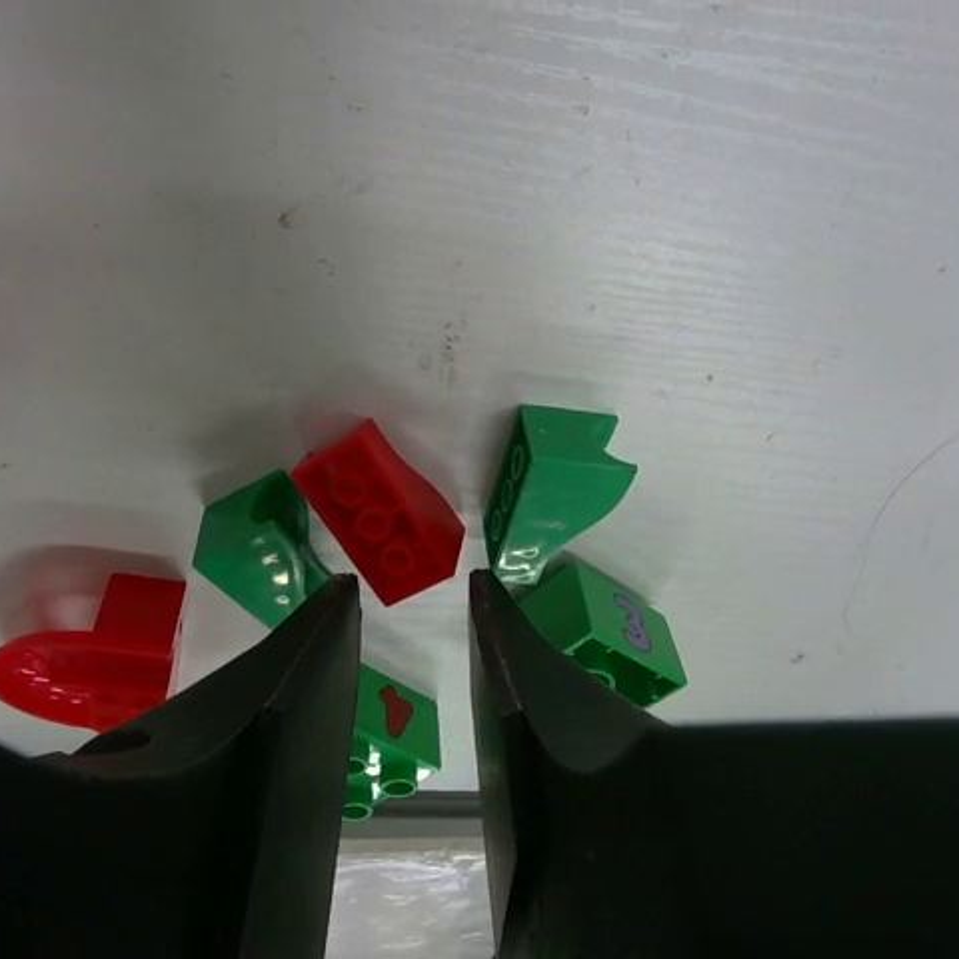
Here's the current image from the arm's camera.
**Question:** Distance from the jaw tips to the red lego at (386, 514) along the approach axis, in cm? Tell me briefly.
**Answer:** 0.7 centimeters in the pointing direction.

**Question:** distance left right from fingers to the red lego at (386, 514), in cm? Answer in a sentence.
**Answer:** My estimate is 0.5 centimeters to the left.

